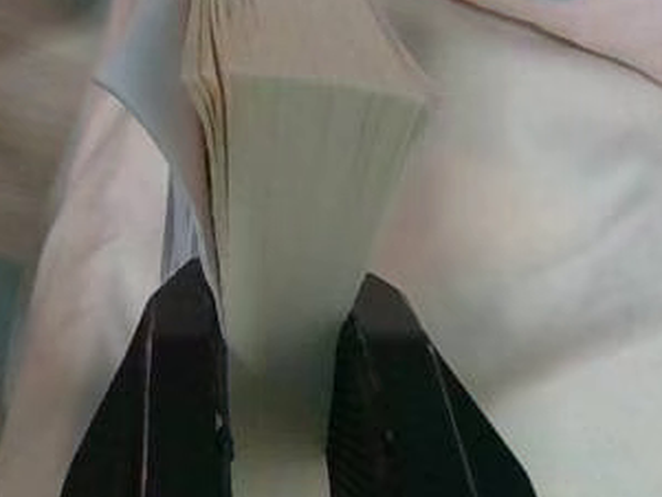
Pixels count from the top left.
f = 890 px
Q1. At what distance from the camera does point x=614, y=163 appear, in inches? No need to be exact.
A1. About 12in

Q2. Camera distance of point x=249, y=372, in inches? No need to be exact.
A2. About 4in

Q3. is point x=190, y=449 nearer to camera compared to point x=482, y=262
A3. Yes

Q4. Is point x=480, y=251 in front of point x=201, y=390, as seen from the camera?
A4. No

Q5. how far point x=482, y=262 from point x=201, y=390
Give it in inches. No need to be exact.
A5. About 9in

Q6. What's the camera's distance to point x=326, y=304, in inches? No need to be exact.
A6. About 4in

